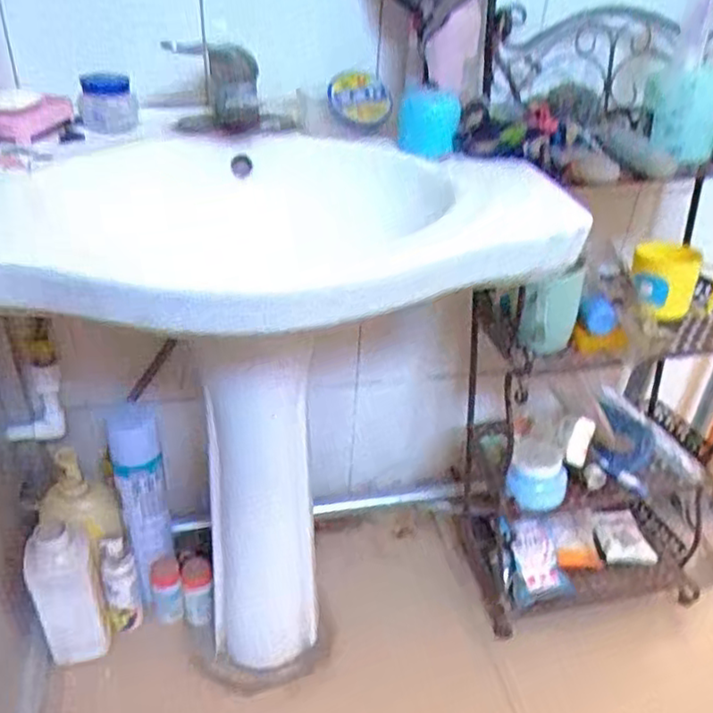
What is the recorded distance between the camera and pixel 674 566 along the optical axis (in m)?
1.047

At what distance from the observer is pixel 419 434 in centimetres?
115.7

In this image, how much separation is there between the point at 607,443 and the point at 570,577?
230 mm

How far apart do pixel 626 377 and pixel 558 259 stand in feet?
1.700

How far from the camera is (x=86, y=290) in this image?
0.481 m

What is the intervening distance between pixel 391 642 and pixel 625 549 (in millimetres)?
390

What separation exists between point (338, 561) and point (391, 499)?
0.456ft

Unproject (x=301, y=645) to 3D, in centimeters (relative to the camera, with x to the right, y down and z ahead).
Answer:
(-7.8, 41.1, 97.0)

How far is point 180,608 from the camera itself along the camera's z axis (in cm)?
98.5

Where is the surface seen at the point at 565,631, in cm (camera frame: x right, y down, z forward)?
(31.5, 41.5, 103.1)

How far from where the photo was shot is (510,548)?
40.28 inches

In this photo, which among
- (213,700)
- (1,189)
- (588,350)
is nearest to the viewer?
(1,189)

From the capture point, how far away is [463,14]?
71.4cm

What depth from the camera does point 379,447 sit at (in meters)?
1.159

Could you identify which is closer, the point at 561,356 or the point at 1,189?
the point at 1,189

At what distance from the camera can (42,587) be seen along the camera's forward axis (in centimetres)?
85.5

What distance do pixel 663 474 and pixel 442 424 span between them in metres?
0.348

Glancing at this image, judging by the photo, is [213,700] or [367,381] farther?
[367,381]

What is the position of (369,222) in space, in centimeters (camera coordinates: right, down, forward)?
(1.8, -18.5, 94.4)

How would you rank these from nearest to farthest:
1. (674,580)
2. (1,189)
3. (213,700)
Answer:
1. (1,189)
2. (213,700)
3. (674,580)

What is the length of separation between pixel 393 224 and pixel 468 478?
45.9cm

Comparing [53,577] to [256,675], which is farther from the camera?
[256,675]

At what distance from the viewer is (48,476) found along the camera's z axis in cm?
98.1
